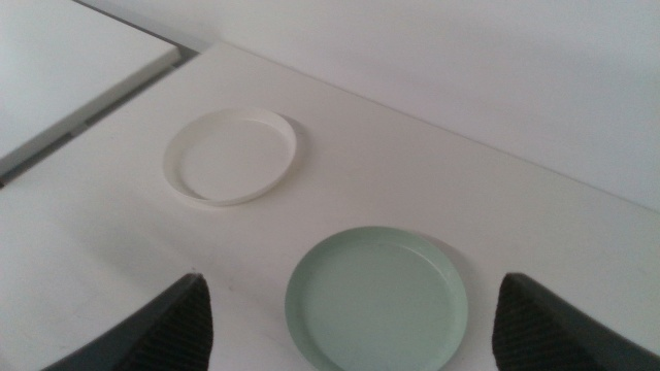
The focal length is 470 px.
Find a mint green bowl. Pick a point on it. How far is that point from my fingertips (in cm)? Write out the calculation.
Where the fingertips would meet: at (356, 308), depth ~ 11.9 cm
Mint green bowl: at (376, 308), depth ~ 49.0 cm
Ahead = object depth - fingertip depth = 49.0 - 11.9 = 37.1 cm
Right of the fingertips ~ 4.2 cm
Down from the fingertips ~ 9.9 cm
Total distance = sqrt(ahead**2 + right**2 + down**2) = sqrt(37.1**2 + 4.2**2 + 9.9**2) = 38.6 cm
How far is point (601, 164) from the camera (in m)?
0.55
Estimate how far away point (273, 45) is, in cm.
79.0
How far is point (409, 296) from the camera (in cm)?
49.7
